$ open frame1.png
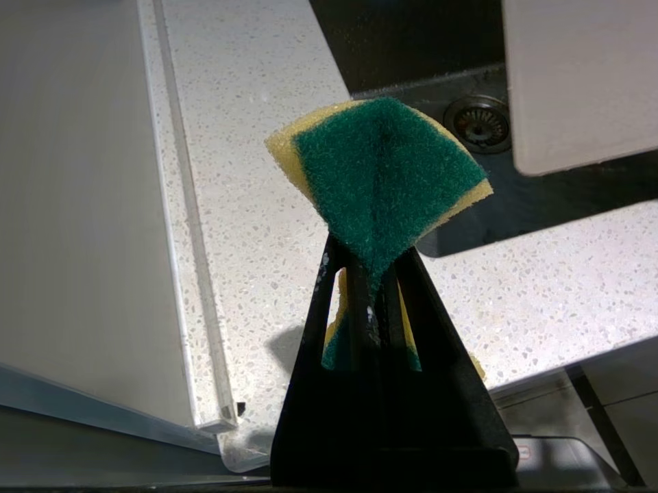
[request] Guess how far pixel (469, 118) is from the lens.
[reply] Around 706 millimeters
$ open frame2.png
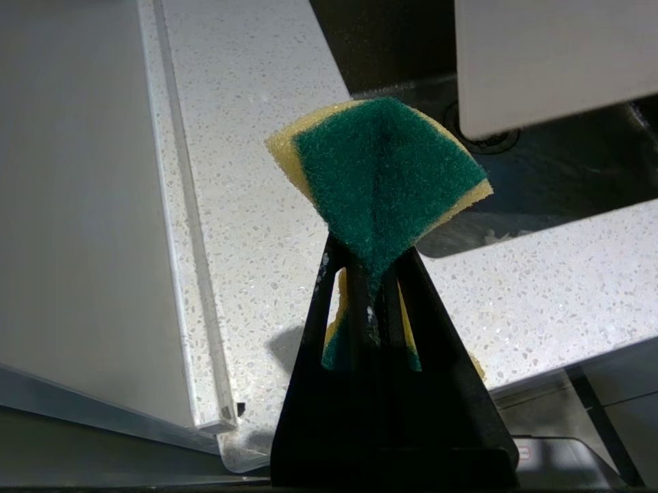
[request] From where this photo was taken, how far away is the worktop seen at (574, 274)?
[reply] Around 316 millimeters
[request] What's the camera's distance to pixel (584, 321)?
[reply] Around 301 millimeters
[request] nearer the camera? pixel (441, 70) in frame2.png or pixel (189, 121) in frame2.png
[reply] Pixel (189, 121) in frame2.png
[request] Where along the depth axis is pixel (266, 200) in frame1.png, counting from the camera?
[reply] Around 361 millimeters
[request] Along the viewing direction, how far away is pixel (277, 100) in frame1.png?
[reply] Around 416 millimeters
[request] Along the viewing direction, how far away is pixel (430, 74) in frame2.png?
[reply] Around 721 millimeters
